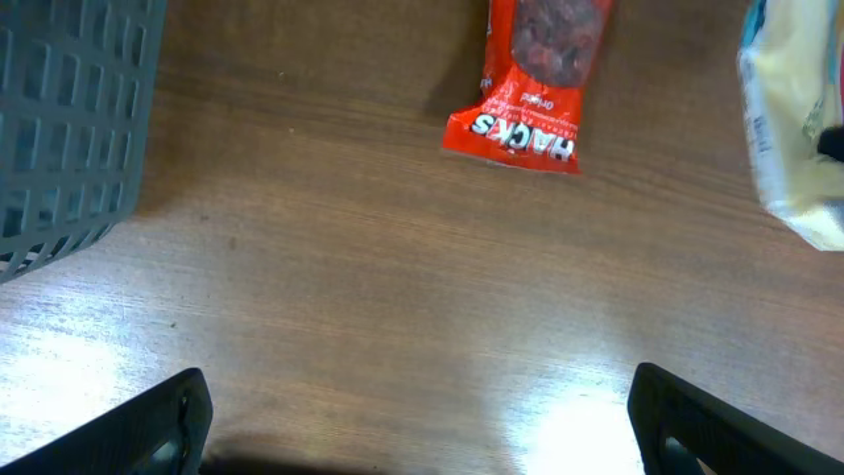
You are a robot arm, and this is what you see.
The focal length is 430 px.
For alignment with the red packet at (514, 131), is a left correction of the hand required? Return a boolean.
False

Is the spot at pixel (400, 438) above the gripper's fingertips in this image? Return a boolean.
False

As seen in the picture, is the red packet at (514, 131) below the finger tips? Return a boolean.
False

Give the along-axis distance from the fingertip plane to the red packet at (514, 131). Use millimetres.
275

